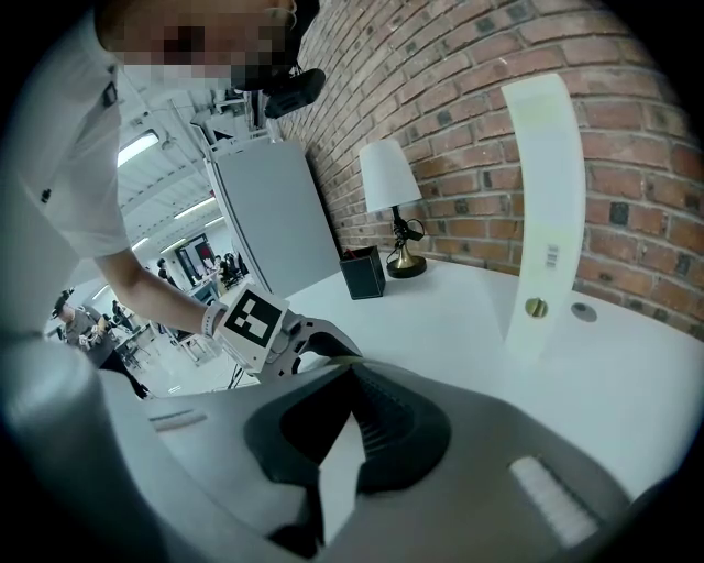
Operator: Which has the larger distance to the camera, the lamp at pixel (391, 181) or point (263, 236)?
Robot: It would be point (263, 236).
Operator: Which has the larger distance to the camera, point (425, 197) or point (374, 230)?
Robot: It would be point (374, 230).
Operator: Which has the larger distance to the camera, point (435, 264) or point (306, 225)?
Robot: It would be point (306, 225).
